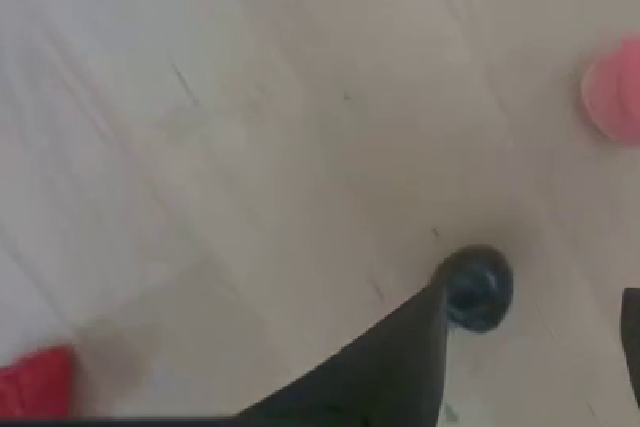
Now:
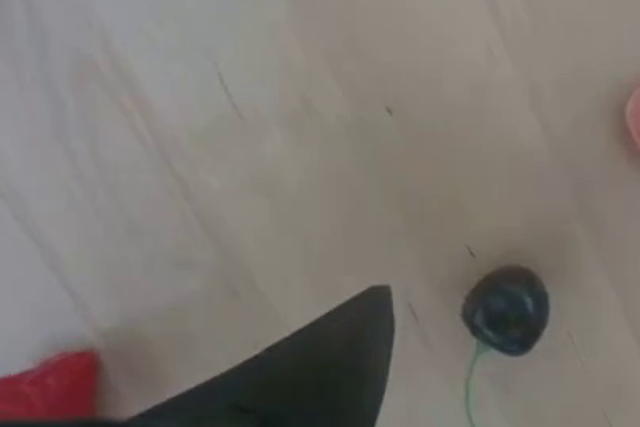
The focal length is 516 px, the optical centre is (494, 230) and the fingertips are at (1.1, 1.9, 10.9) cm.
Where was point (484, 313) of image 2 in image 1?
[449, 291]
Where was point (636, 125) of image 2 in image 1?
[591, 100]
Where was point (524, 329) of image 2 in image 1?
[489, 305]
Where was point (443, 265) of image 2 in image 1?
[408, 246]
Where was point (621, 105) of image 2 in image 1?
[577, 83]
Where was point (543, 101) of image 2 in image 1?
[499, 81]
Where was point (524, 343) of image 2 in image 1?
[490, 319]
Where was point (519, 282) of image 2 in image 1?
[483, 260]
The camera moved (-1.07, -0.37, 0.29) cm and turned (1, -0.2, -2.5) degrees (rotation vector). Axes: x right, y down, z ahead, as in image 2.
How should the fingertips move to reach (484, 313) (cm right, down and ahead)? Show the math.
In image 1: (449, 291)
Lens distortion: small
Without the rotation = (449, 291) rotated by (-1, 0.2, 2.5) degrees = (448, 298)
Disparity in x = 448 − 484 = -36 px
Pixels from centre = 448 − 494 = -46 px
Depth = (focal length × move right − pixels from centre × move ahead) / disparity = (516 × (-1.07) − (-46) × 0.29) / (-36) = (-552.12 − (-13.34)) / (-36) = -538.78 / (-36) = 15.0 cm
Right of the camera = (x − centre x) × depth / focal length = (484 − 494) × 15.0 / 516 = -0.3 cm
Down from the camera = (y − centre y) × depth / focal length = (313 − 230) × 15.0 / 516 = 2.4 cm
From the fingertips = (right, down, depth) − fingertips = (-0.3, 2.4, 15.0) − (1.1, 1.9, 10.9) = (-1.4, 0.5, 4.1) cm
If I closed now, would that point be between the fingertips? no
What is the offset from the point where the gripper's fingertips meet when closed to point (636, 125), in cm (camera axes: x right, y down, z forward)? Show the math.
In image 1: (591, 100)
Lens distortion: small
Without the rotation = (591, 100) rotated by (-1, 0.2, 2.5) degrees = (598, 114)
Disparity in x = 598 − 636 = -38 px
Pixels from centre = 598 − 494 = 104 px
Depth = (focal length × move right − pixels from centre × move ahead) / disparity = (516 × (-1.07) − 104 × 0.29) / (-38) = (-552.12 − 30.16) / (-38) = -582.28 / (-38) = 15.3 cm
Right of the camera = (x − centre x) × depth / focal length = (636 − 494) × 15.3 / 516 = 4.2 cm
Down from the camera = (y − centre y) × depth / focal length = (125 − 230) × 15.3 / 516 = -3.1 cm
From the fingertips = (right, down, depth) − fingertips = (4.2, -3.1, 15.3) − (1.1, 1.9, 10.9) = (3.1, -5.0, 4.4) cm
If I closed now, would that point be between the fingertips? no
